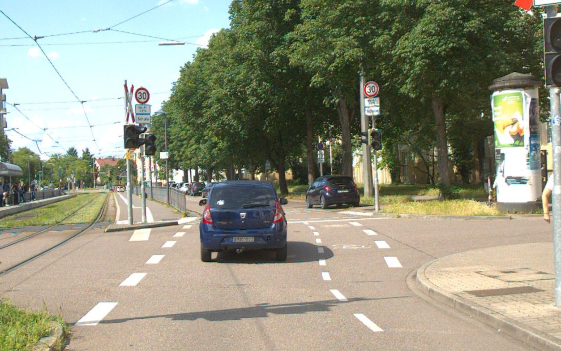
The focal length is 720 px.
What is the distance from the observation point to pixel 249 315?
8486mm

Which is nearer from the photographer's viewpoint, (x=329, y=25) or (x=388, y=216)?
(x=388, y=216)

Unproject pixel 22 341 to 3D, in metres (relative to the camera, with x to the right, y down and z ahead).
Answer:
(-2.32, 1.42, 6.39)

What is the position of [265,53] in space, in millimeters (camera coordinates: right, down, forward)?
(-829, -6223, 38562)

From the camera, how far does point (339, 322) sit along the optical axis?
8.02m

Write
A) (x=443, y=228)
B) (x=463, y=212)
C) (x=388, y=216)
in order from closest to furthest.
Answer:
1. (x=443, y=228)
2. (x=463, y=212)
3. (x=388, y=216)

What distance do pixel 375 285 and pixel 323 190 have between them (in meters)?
21.4

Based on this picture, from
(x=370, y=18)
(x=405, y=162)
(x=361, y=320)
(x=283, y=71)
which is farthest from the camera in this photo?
(x=405, y=162)

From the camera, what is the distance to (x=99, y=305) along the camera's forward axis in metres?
9.04

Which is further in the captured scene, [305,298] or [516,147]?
[516,147]

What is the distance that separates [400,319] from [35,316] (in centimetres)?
403

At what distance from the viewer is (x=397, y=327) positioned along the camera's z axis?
788 cm

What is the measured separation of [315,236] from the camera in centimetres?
1877

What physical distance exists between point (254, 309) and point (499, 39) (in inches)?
882

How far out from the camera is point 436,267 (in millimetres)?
12218

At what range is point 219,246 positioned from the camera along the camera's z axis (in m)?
13.5

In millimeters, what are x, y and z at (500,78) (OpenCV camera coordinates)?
(7189, -3014, 24020)

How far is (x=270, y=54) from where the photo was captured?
36.3 m

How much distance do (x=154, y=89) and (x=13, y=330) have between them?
20267 millimetres

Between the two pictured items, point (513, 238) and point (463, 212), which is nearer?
point (513, 238)

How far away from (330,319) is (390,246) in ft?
26.2

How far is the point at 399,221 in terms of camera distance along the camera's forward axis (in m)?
22.8

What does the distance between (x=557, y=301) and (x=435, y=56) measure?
62.1 ft
